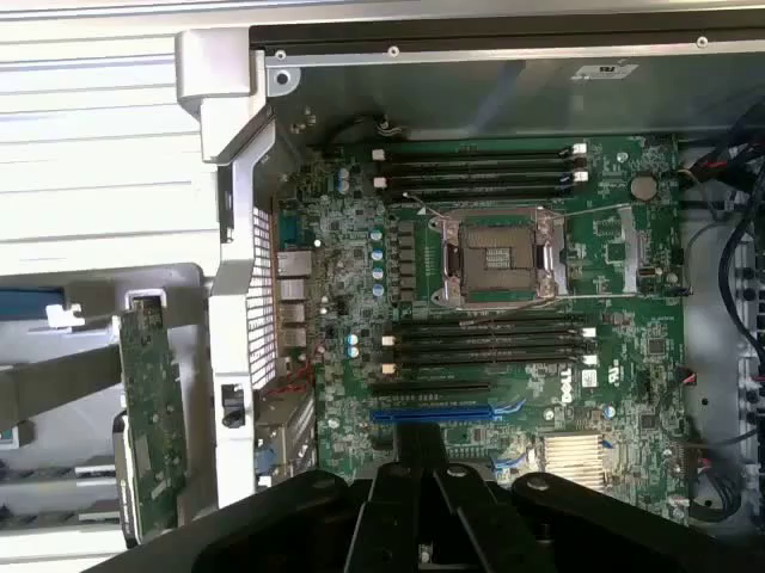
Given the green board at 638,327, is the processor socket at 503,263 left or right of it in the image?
left
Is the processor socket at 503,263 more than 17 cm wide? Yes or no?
No.
